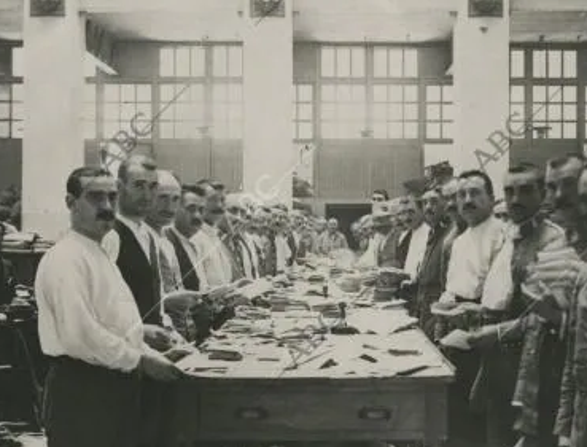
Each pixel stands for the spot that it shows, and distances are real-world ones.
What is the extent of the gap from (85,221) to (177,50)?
15961mm

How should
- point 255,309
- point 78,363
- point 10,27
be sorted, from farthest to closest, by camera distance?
point 10,27, point 255,309, point 78,363

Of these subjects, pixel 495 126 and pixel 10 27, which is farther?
pixel 10 27

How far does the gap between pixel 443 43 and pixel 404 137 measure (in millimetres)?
2170

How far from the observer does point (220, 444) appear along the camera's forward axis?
385 centimetres

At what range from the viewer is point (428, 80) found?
18427 millimetres

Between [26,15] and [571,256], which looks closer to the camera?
[571,256]

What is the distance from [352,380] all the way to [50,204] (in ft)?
37.9

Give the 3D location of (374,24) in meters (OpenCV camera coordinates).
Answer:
(1.53, -3.73, 16.56)

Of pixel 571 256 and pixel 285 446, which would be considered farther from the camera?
pixel 285 446

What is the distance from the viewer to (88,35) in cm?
1645

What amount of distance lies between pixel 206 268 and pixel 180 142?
38.2ft

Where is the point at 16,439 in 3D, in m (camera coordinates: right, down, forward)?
(-1.17, 0.91, 3.74)

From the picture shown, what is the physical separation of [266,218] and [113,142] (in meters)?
7.67

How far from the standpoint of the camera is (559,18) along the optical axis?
15.3m

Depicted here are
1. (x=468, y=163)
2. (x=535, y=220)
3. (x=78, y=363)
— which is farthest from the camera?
(x=468, y=163)

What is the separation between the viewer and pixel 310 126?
18.5 m

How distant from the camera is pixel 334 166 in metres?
18.3

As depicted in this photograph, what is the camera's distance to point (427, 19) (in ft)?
51.9

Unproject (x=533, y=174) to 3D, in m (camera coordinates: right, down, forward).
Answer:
(1.10, -0.23, 4.00)

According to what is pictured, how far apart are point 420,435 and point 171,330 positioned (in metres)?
1.43

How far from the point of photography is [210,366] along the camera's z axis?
3509 millimetres

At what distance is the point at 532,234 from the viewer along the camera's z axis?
396 cm
